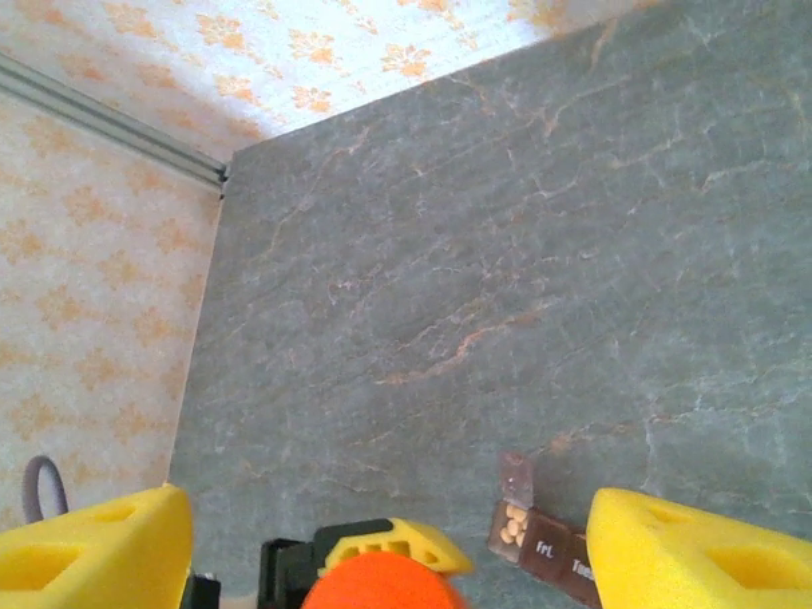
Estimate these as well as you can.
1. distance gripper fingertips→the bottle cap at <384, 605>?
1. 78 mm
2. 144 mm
1.
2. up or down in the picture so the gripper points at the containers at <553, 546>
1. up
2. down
2.
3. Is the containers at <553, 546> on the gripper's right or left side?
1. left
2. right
2.
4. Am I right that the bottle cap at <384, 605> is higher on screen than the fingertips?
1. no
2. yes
1.
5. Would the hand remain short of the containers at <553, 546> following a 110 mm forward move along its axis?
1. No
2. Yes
2.
